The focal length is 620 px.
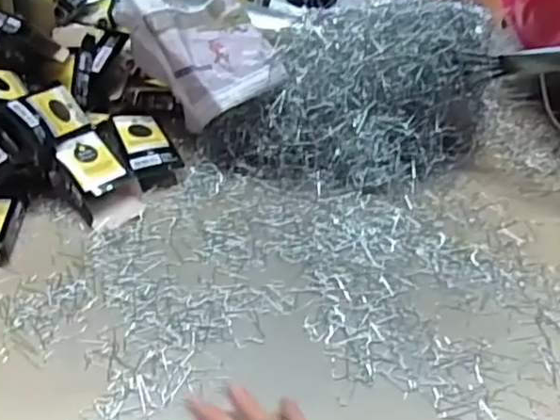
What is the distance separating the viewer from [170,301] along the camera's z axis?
0.514 metres

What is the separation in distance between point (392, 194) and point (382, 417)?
259 mm

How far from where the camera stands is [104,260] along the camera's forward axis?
1.774 feet

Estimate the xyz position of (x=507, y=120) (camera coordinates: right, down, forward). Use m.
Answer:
(0.271, -0.106, 0.787)

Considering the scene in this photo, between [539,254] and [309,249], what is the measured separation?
0.220m

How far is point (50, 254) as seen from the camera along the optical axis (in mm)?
540

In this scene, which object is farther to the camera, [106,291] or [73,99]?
[73,99]

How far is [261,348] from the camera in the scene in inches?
19.33

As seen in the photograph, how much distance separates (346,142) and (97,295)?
29.2cm

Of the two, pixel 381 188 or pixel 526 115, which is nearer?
pixel 381 188

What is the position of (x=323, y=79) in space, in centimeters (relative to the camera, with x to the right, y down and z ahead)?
(4.0, -12.8, 63.0)

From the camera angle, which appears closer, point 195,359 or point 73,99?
point 195,359

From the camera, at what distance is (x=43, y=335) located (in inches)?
18.68

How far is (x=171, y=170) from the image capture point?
24.70 inches

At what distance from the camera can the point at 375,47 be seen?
63.7 cm

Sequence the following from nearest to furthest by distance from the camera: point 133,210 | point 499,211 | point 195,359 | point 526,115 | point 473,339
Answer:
point 195,359 → point 473,339 → point 133,210 → point 499,211 → point 526,115

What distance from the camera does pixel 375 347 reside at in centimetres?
50.4

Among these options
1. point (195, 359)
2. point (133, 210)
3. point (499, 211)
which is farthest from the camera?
point (499, 211)

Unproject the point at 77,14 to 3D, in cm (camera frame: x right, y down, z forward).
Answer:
(-24.3, -23.1, 73.2)

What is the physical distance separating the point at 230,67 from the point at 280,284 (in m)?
0.231

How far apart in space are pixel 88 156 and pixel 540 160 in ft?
1.635

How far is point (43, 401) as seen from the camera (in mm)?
429

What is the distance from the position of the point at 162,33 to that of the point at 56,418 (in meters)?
0.386
